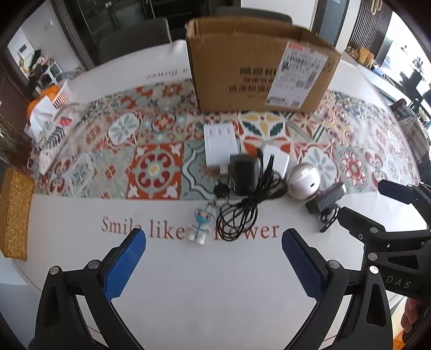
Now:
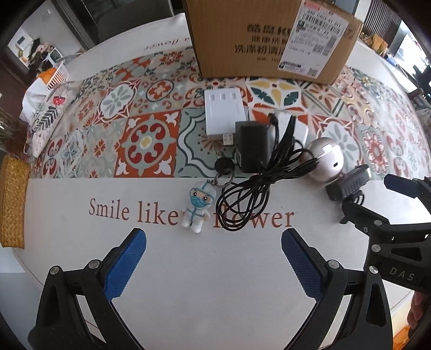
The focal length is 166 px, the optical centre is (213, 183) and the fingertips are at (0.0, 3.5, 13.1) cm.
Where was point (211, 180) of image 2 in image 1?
[211, 202]
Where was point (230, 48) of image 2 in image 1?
[225, 88]
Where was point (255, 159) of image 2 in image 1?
[245, 185]
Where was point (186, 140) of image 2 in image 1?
[189, 169]
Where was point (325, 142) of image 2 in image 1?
[303, 168]
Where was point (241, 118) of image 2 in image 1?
[234, 150]
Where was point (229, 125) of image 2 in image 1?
[225, 157]
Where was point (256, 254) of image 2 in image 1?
[249, 261]
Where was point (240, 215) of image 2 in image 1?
[235, 229]
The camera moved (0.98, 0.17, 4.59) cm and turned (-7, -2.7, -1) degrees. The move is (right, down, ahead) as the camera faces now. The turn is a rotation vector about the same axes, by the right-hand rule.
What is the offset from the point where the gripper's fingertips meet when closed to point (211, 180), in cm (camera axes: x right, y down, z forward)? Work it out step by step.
Same point in image 1: (211, 202)
Lens distortion: small
Without the rotation = (211, 202) rotated by (7, 2.7, 1) degrees = (219, 182)
Shift in x = 219 - 211 = 8 px, too small to triangulate
Estimated depth ≈ 19.0 cm
Right of the camera = (x - centre x) * depth / focal length = (211 - 213) * 19.0 / 166 = -0.2 cm
Down from the camera = (y - centre y) * depth / focal length = (180 - 183) * 19.0 / 166 = -0.3 cm
Offset = (right, down, depth) - fingertips = (-0.2, -0.3, 19.0) - (0.0, 3.5, 13.1) = (-0.2, -3.8, 5.9) cm
Between the fingers? no
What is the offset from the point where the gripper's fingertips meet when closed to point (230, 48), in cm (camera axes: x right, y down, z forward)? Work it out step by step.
Same point in image 1: (225, 88)
Lens distortion: too large to triangulate
Estimated depth ≈ 16.6 cm
Right of the camera ≈ 2.2 cm
Down from the camera ≈ -18.0 cm
Offset = (right, down, depth) - fingertips = (2.2, -18.0, 16.6) - (0.0, 3.5, 13.1) = (2.2, -21.5, 3.5) cm
Between the fingers? no
